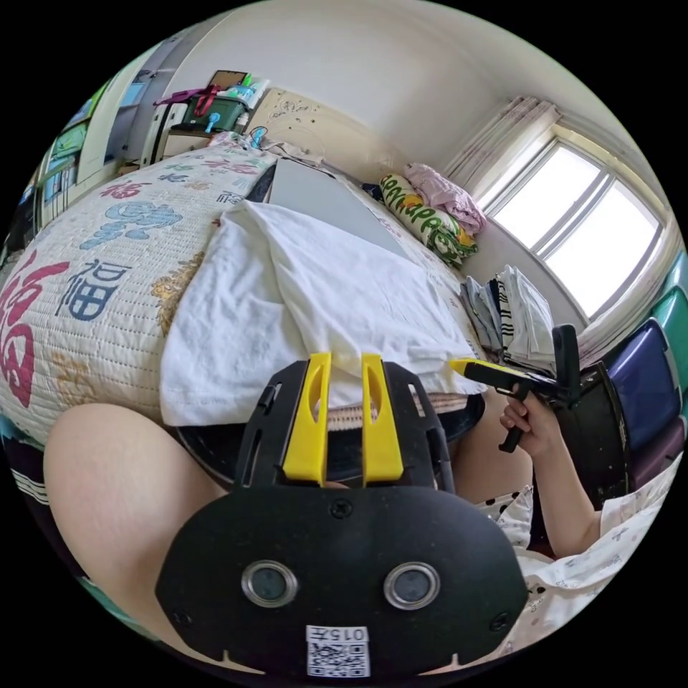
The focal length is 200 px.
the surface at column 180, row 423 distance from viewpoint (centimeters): 13.7
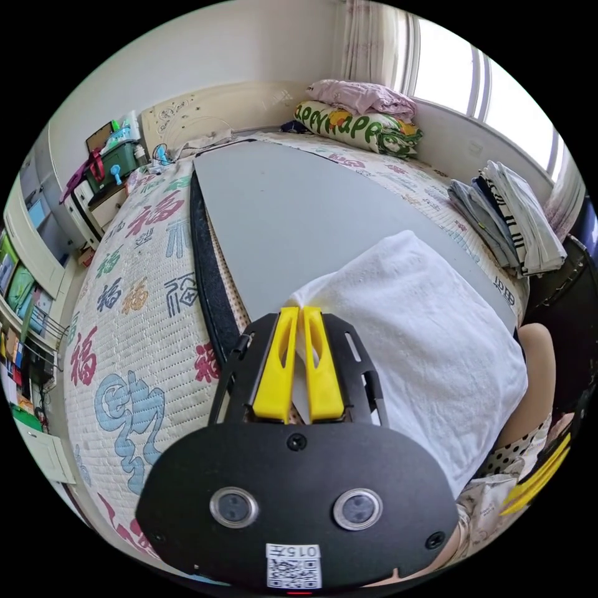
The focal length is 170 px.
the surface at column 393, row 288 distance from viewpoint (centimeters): 27.9
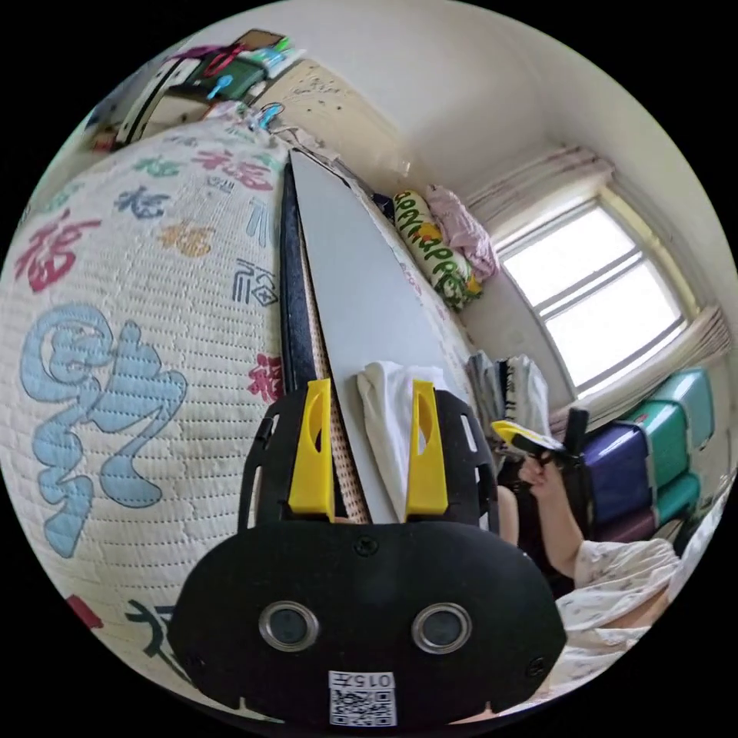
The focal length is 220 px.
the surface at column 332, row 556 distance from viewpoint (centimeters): 4.3
